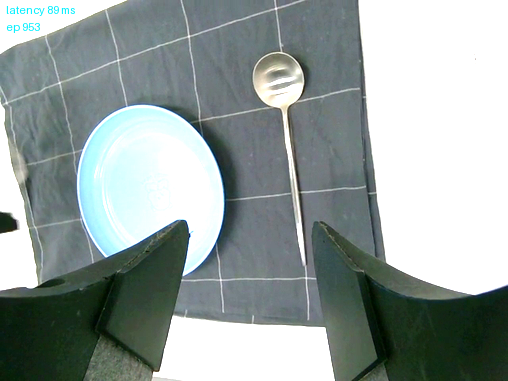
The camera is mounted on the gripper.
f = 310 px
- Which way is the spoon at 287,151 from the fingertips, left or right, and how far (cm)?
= right: 3.1
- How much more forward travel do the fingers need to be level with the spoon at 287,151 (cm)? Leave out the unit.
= 14.8
